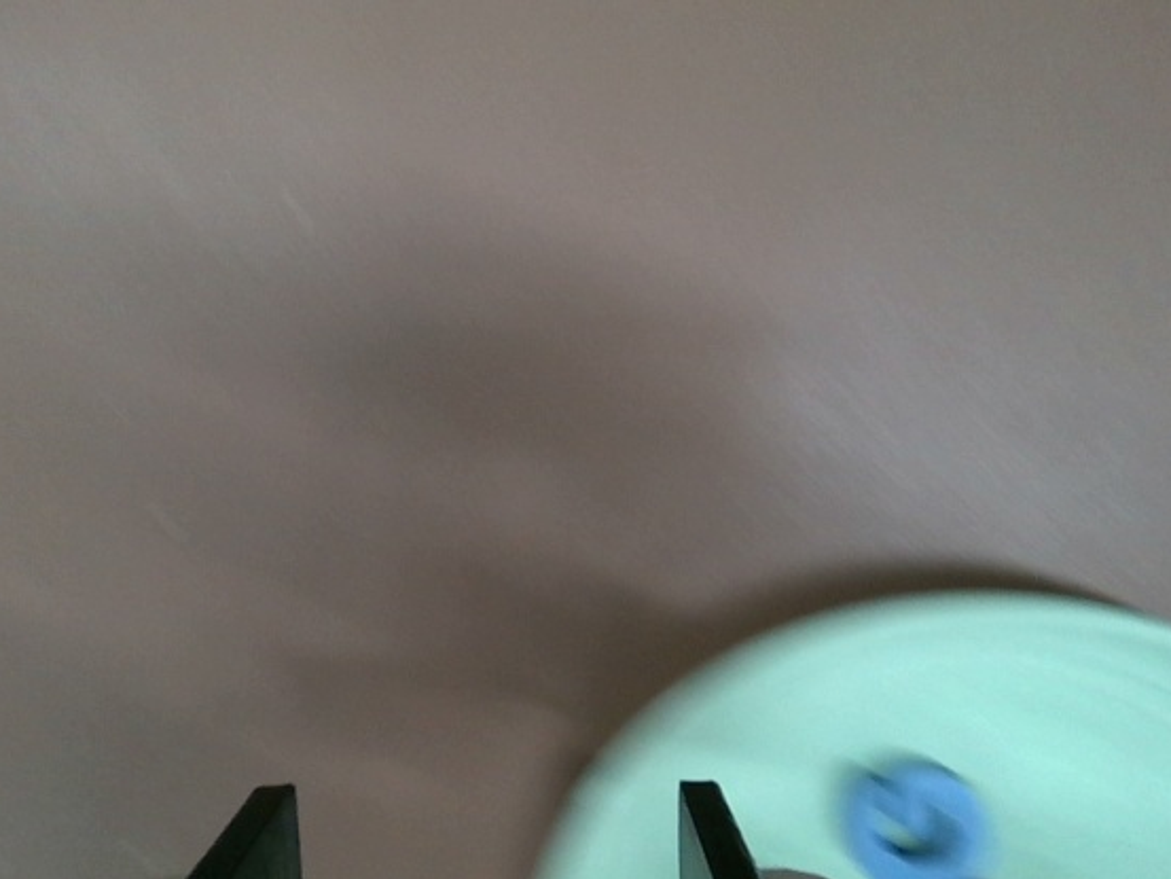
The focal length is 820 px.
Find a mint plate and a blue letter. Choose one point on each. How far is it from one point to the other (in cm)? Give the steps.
Mint plate: pixel (1042, 700), depth: about 18.0 cm
Blue letter: pixel (913, 824), depth: about 18.9 cm
Gap across the image: about 4.0 cm
Depth gap = 18.9 - 18.0 = 0.9 cm
Straight-line distance = sqrt(gap across the image^2 + depth gap^2) = sqrt(4.0^2 + 0.9^2) = 4.1 cm
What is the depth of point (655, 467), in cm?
19.7
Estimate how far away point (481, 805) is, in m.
0.22
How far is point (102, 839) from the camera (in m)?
0.24
